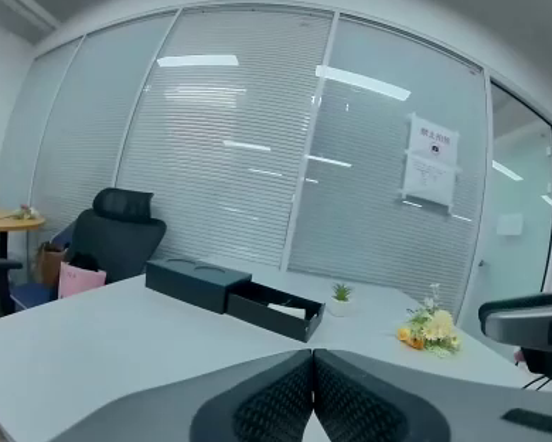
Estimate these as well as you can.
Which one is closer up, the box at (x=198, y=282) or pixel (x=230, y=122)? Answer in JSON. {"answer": "box at (x=198, y=282)"}
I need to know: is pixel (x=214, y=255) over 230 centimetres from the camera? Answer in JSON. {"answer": false}
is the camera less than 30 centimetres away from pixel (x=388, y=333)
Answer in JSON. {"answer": false}
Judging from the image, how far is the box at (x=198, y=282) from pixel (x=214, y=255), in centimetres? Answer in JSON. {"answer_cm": 65.3}
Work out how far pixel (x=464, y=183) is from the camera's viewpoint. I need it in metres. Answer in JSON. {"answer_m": 0.998}
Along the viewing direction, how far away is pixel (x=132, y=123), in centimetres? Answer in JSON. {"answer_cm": 122.2}
